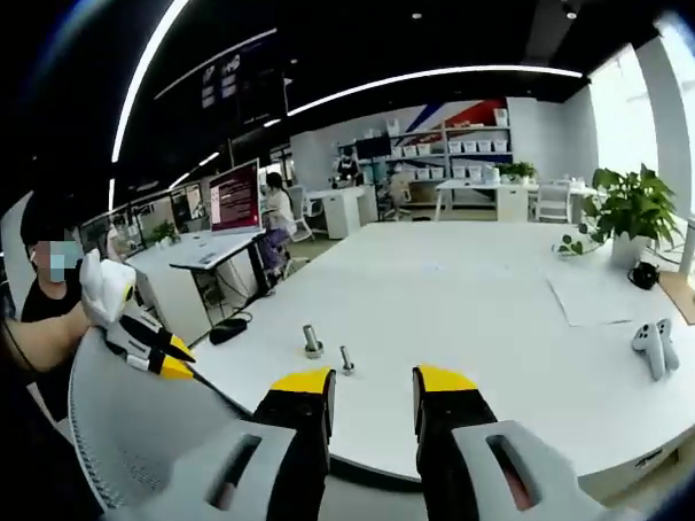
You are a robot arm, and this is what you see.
- How far is it from the point at (463, 152) over to the thin threaded stud at (346, 358) (meters)? Reply in plain English.
- Just about 5.40 m.
- Which is at less depth: the point at (311, 272) or the thin threaded stud at (346, 358)? Reply in plain English.
- The thin threaded stud at (346, 358), by the look of it.
- How much is the distance from the point at (474, 109) to the point at (344, 401) (meters)? Reply in plain English.
- Best guess: 5.67 m.
- the camera and the point at (349, 191) less than 9.6 m apart? Answer yes or no.
- yes
- How far from the camera would you say the point at (474, 109) is (meters)? Reply in plain English.
- Estimated at 3.94 m.
- What is the depth value of the point at (181, 365) (meters)? Reply in plain English.
- It's about 0.25 m away.
